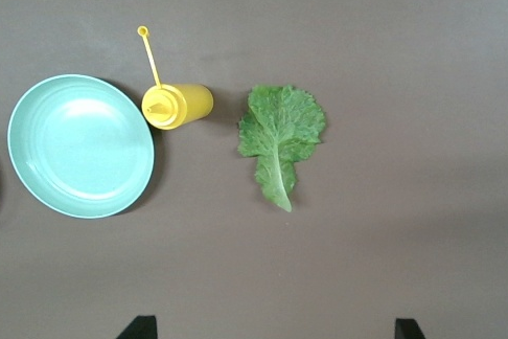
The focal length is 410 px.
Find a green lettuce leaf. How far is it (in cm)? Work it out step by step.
Pixel: (279, 135)
Endpoints: (257, 181), (297, 88)
Size in pixels = sqrt((297 - 257)^2 + (181 - 88)^2) = 101 px
True size: about 14.0 cm
Distance = focal length * true size / size in pixels = 410 * 14.0 / 101 = 56.8 cm
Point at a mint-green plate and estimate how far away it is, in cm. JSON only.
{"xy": [79, 143], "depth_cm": 56.8}
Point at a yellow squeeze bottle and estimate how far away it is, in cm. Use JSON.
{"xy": [179, 104], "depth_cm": 42.1}
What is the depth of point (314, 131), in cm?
55.8
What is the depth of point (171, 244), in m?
0.608
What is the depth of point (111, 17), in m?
0.537
